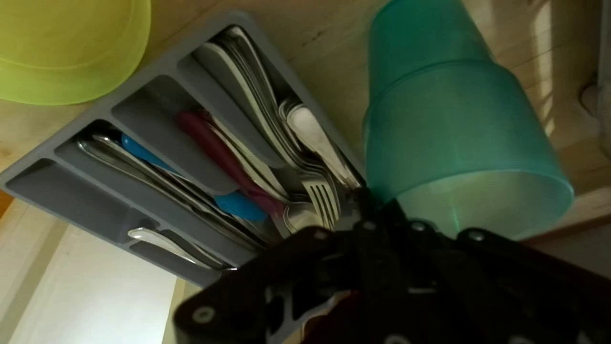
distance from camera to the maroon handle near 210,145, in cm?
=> about 29.0cm
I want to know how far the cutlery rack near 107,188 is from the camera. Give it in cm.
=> about 28.9cm
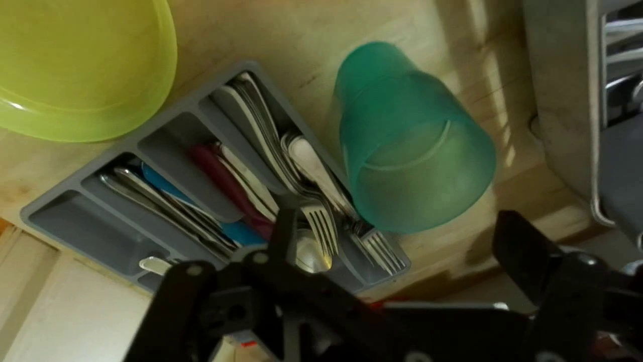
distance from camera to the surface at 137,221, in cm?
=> about 34.1cm
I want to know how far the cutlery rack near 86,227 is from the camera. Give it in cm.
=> about 36.3cm
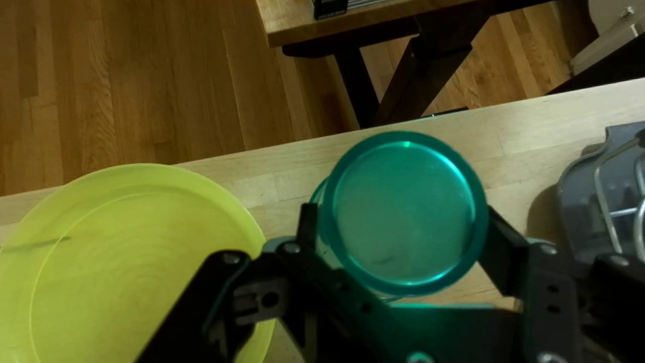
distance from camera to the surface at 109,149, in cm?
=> about 119.6cm
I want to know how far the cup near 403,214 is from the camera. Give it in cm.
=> about 15.0cm
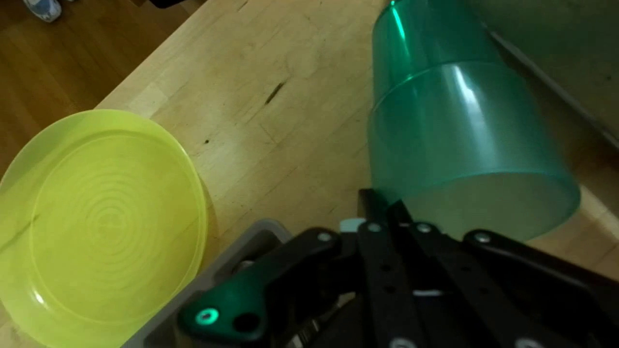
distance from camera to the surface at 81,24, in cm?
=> about 146.2cm
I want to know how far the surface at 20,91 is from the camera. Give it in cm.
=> about 147.2cm
